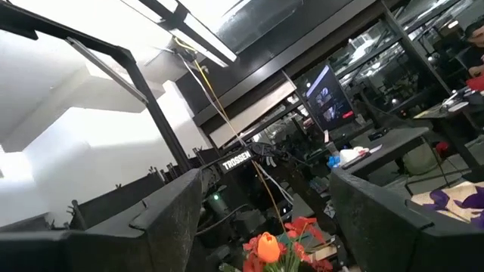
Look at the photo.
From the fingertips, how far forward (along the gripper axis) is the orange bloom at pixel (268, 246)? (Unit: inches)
9.4 in
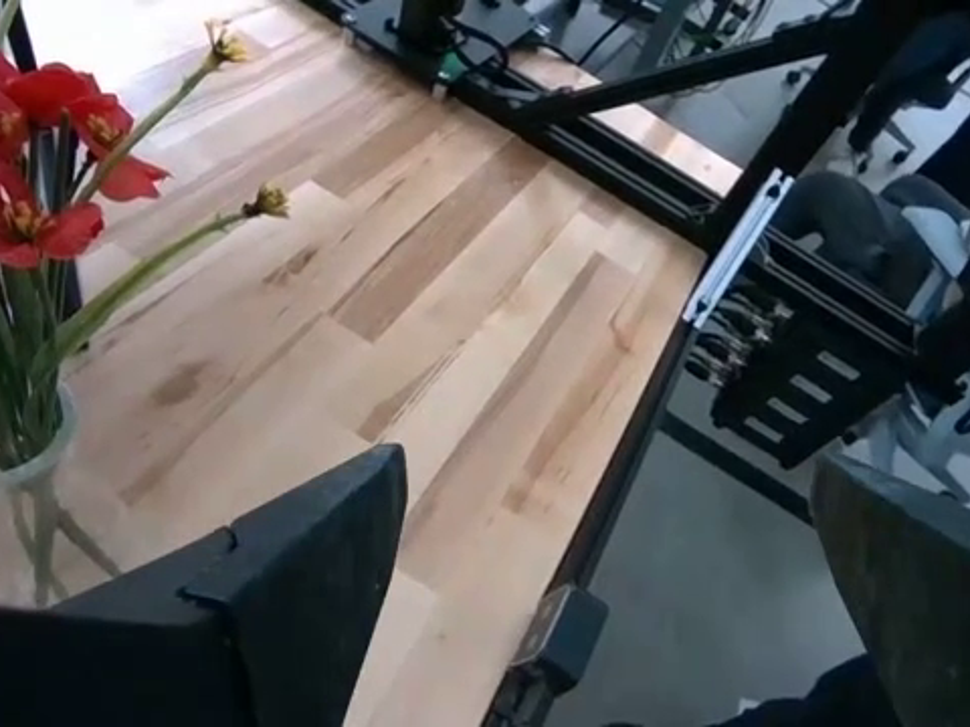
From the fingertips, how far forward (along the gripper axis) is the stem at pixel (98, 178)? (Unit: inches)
3.0 in
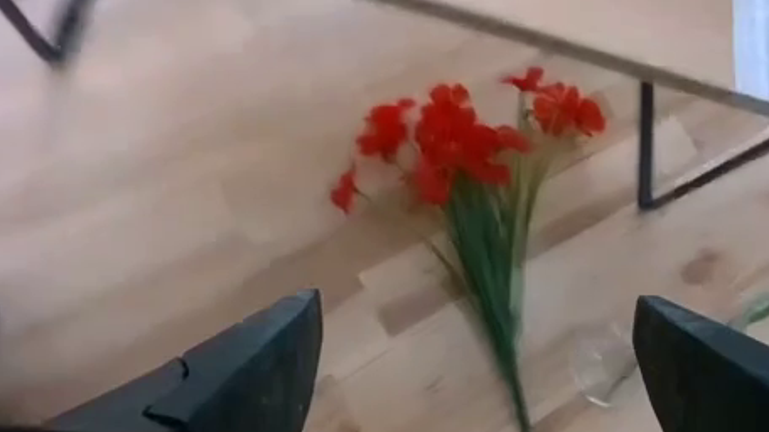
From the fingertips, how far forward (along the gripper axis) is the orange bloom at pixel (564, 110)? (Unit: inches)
11.7 in
